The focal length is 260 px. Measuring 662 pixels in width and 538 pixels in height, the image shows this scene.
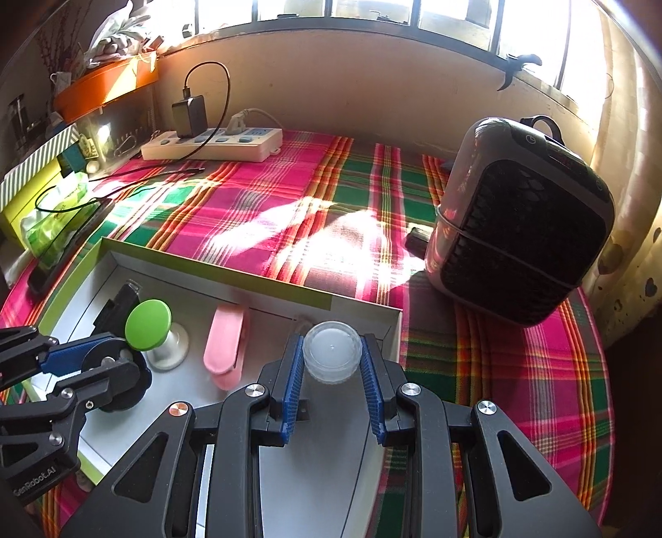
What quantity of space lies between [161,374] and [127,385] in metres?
0.028

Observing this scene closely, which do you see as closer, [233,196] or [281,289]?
[281,289]

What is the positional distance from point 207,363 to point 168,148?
1.207 ft

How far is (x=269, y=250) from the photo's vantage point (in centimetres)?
19.7

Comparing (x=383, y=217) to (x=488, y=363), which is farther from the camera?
(x=383, y=217)

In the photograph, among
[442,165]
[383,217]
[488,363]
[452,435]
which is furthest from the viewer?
[442,165]

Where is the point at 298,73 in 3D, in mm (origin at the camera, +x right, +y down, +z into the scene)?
(-52, -351, 331)

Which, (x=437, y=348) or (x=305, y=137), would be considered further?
(x=305, y=137)

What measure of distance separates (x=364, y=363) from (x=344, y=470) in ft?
0.206

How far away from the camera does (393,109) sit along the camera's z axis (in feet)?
1.137

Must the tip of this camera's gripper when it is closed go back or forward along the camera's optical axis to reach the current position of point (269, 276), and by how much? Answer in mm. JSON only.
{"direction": "forward", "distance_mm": 52}

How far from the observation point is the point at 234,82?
1.161ft

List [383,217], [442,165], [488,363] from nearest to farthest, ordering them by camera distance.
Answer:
[488,363] → [383,217] → [442,165]

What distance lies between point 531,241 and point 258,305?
0.553ft

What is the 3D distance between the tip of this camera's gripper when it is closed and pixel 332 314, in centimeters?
2.1

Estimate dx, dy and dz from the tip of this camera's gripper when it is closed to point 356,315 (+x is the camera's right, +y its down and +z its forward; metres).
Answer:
(0.014, -0.016, 0.010)

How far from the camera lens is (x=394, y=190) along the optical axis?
0.274 metres

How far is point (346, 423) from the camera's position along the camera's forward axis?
0.119 meters

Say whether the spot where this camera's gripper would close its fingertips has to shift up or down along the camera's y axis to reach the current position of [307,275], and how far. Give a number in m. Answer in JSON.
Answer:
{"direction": "up", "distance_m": 0.039}

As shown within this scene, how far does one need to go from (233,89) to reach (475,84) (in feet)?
1.413

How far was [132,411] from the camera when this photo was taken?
10.5 cm

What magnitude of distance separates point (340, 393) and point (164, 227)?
217mm

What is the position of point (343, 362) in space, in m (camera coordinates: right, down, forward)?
(0.006, 0.037, 0.108)

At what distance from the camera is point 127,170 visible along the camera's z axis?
309mm

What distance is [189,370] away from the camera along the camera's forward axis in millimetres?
129

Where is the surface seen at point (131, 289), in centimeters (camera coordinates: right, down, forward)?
(-13.6, 0.8, 13.7)

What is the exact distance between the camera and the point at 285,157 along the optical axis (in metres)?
0.311
